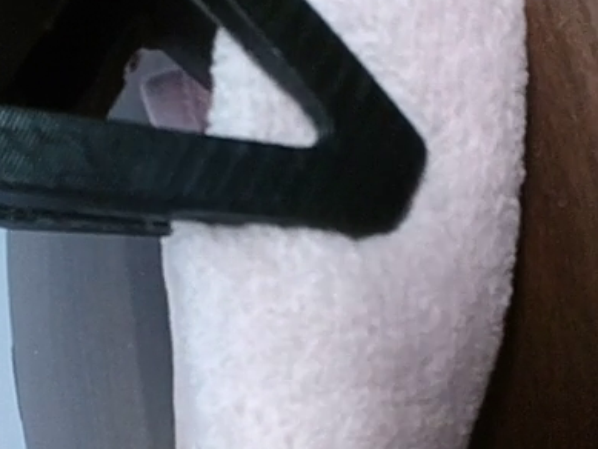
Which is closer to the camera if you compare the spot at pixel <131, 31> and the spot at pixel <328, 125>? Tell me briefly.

The closer one is the spot at pixel <328, 125>.

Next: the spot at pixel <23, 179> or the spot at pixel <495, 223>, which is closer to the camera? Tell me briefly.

It's the spot at pixel <23, 179>.

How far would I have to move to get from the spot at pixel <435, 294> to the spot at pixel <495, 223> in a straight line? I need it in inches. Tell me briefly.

Around 0.6 inches.

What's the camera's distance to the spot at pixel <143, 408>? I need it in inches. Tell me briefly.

Around 8.6 inches.

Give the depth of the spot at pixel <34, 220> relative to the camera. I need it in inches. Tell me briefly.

3.6 inches or so.

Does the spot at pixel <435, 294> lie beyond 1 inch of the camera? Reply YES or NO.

YES

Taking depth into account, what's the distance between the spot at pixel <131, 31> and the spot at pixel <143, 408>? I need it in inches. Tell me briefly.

Around 6.9 inches, point to point.

